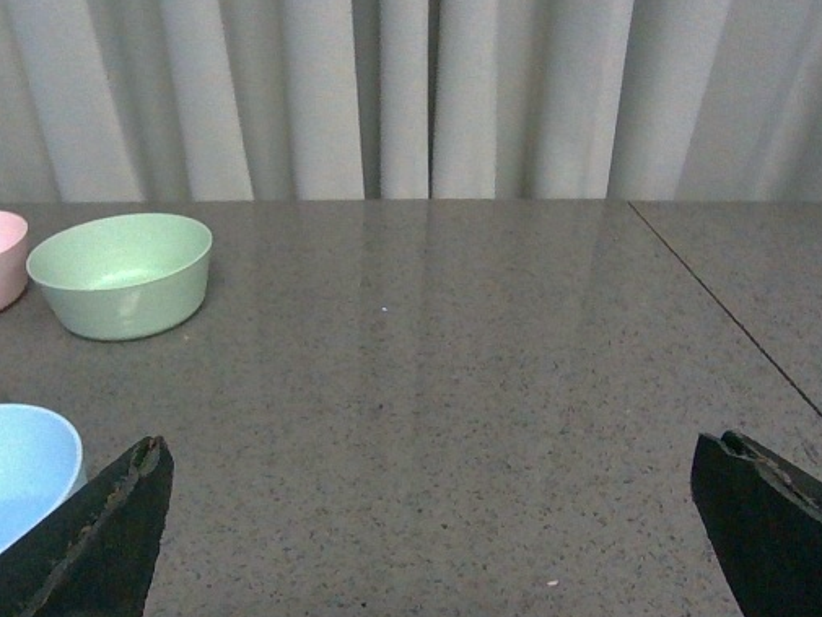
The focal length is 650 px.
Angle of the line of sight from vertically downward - 60°
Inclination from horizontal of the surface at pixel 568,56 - 87°
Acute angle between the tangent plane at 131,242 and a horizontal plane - 72°
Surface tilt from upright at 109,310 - 15°
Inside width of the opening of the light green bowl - 4.5 in
